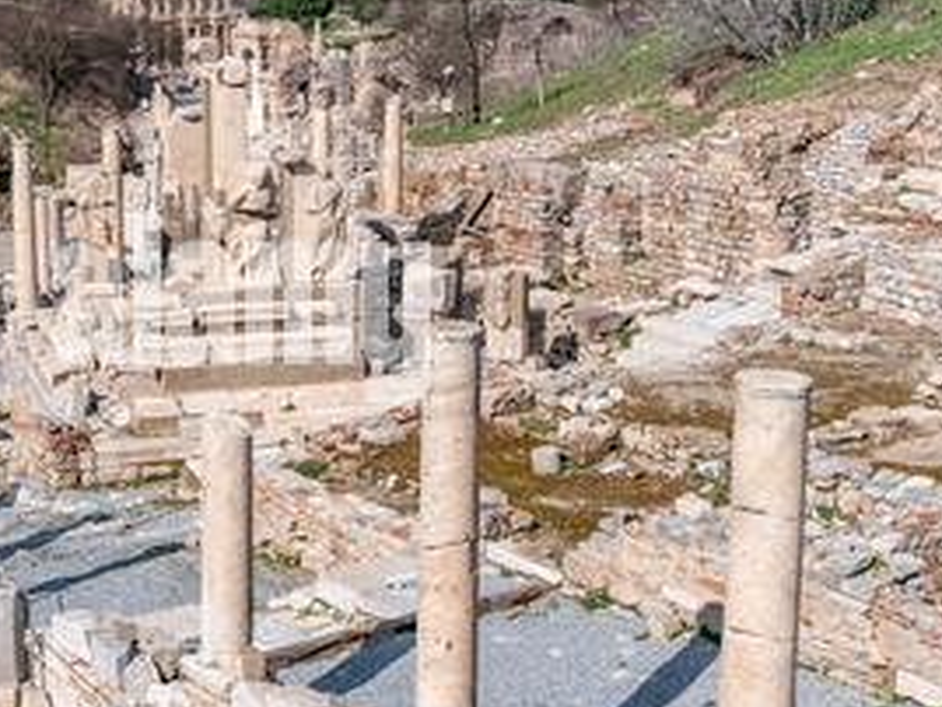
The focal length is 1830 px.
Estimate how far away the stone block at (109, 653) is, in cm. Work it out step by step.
Opposite edges: (112, 626), (112, 687)
Physical size ≈ 34.7 cm
Apparent size = 687 - 626 = 61 px
Distance from the camera = focal length · physical size / apparent size = 1830 · 34.7 / 61 = 1041.0 cm
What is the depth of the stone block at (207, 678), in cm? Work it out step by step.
Opposite edges: (178, 665), (233, 690)
Physical size ≈ 32.6 cm
Apparent size = √((233 - 178)² + (690 - 665)²) = 60 px
Distance from the camera = focal length · physical size / apparent size = 1830 · 32.6 / 60 = 994.3 cm
